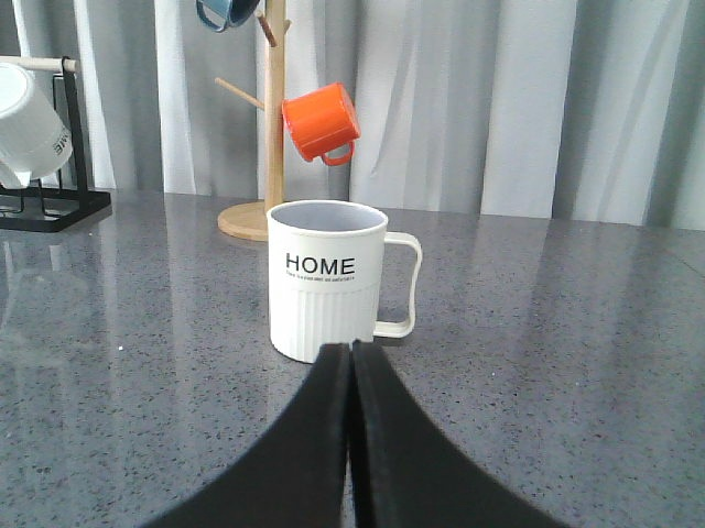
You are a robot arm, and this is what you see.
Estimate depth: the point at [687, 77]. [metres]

0.695 metres

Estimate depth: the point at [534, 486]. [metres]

0.275 metres

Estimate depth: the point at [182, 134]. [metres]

0.754 metres

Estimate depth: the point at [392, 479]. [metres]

0.065 metres

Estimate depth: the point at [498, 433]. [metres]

0.312 metres

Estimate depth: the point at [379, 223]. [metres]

0.383 metres

